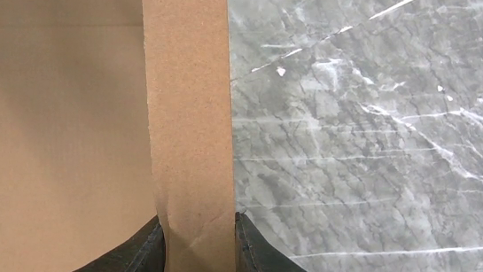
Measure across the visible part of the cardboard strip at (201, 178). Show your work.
Actual size: about 2.7 cm
Endpoints: (154, 181), (232, 177)
Apparent size = sqrt((232 - 154)^2 + (181 - 177)^2) = 78 px
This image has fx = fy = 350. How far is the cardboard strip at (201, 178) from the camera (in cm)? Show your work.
Depth = focal length * actual size / apparent size = 350 * 2.7 / 78 = 12.1 cm
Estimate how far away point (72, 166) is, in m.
0.250
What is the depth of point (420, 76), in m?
0.258
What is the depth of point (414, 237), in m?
0.269
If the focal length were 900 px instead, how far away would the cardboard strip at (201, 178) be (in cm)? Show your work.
Depth = focal length * actual size / apparent size = 900 * 2.7 / 78 = 31.2 cm
